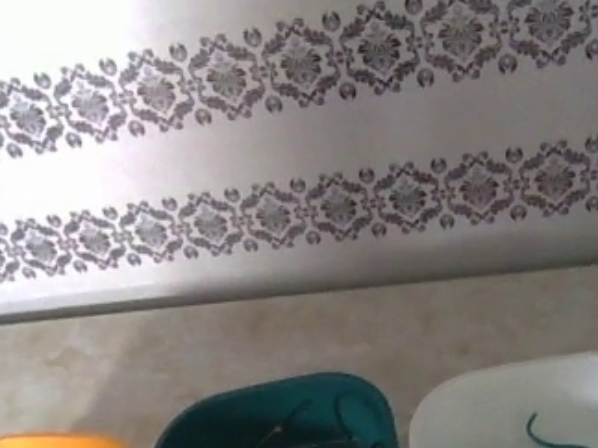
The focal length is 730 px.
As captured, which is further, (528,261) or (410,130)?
(528,261)

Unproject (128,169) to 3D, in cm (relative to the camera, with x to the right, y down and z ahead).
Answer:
(-14.8, -4.6, 64.4)

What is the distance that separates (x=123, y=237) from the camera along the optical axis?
0.691 meters

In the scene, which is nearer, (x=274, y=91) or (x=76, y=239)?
(x=274, y=91)

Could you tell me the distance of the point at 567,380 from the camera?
45.9 centimetres

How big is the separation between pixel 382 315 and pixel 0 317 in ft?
1.396

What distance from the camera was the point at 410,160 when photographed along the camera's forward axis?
23.66 inches

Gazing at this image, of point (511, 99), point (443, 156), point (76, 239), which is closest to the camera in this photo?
point (511, 99)

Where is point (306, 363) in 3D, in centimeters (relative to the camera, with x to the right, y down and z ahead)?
(0.6, 11.6, 59.7)

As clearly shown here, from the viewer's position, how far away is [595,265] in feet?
1.975

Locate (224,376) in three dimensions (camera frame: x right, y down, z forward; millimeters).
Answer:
(-63, 130, 609)

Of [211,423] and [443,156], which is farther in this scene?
[443,156]

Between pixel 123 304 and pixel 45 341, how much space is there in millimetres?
84

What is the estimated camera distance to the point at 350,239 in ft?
2.153

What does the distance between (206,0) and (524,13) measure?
22.4 centimetres

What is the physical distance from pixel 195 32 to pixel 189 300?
27.7 centimetres

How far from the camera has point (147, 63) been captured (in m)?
0.581

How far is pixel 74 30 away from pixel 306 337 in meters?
0.305

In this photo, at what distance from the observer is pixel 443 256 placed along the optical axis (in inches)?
25.70

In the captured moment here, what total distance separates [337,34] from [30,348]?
0.423m

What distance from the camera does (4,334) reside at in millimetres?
739

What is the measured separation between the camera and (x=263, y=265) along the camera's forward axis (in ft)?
2.255

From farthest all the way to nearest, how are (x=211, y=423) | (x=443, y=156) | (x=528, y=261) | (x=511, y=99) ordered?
1. (x=528, y=261)
2. (x=443, y=156)
3. (x=511, y=99)
4. (x=211, y=423)
